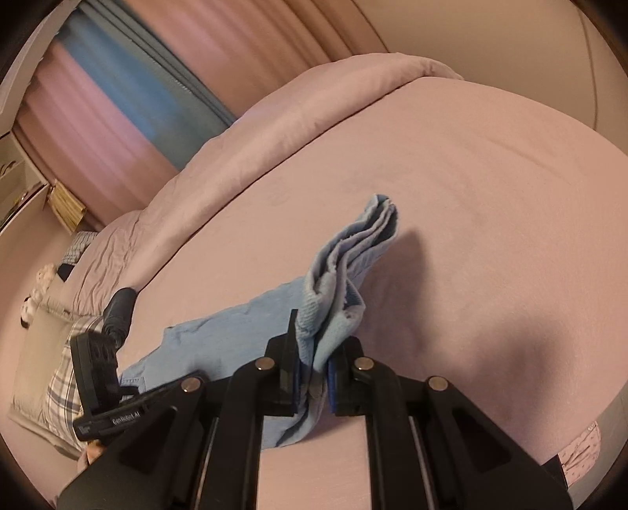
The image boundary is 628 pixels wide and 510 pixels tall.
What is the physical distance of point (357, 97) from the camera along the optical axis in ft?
1.463

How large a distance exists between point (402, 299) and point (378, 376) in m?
0.117

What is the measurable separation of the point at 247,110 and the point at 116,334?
1.117 meters

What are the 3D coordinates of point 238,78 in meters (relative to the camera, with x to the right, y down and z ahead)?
(-0.357, -0.857, 0.888)

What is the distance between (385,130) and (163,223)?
0.661m

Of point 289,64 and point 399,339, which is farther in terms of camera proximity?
point 289,64

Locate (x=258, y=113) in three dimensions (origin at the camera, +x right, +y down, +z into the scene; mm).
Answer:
(-219, -578, 832)

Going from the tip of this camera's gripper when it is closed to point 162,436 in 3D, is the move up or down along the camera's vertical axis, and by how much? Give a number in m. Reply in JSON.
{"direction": "down", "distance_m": 0.020}

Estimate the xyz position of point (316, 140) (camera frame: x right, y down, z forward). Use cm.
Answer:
(0.7, -25.8, 49.3)

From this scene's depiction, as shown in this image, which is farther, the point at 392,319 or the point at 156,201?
the point at 156,201

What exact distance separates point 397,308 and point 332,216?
157 mm

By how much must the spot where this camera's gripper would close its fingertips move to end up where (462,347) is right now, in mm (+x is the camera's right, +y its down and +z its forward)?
(98, 23, 4)

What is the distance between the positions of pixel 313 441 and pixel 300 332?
122 millimetres

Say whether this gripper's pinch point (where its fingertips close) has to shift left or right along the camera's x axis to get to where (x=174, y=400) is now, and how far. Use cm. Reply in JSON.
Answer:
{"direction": "left", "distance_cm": 4.8}

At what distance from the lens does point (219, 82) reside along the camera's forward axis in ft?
2.907

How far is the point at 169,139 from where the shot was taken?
1.068 meters

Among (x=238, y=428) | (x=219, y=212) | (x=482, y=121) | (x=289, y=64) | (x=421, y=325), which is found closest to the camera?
(x=238, y=428)

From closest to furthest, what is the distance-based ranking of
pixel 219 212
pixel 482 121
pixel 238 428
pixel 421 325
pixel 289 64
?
1. pixel 238 428
2. pixel 421 325
3. pixel 482 121
4. pixel 219 212
5. pixel 289 64

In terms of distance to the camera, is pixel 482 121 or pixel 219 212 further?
pixel 219 212

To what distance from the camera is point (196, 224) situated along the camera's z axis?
59.8 centimetres

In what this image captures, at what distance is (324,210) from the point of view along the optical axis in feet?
1.051

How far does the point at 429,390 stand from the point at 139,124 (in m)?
1.561

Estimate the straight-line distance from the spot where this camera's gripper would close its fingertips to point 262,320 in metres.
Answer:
0.127

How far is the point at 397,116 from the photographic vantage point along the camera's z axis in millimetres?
366

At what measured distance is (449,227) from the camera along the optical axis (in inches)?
7.62

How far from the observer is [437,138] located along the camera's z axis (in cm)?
27.1

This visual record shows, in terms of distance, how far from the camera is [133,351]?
1.545 feet
